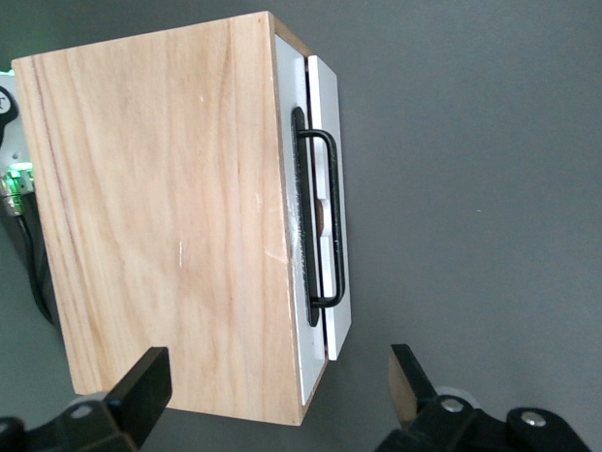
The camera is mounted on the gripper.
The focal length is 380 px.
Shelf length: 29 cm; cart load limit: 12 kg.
The surface at x=578, y=319 — depth (centimetres)? 44 centimeters.
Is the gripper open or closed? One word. Open
Find the distance between the surface at x=302, y=84 and the camera. (in centimetres) 36 centimeters.
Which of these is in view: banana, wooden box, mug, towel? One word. Box
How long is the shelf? The shelf is 29 cm long.
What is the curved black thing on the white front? A black handle
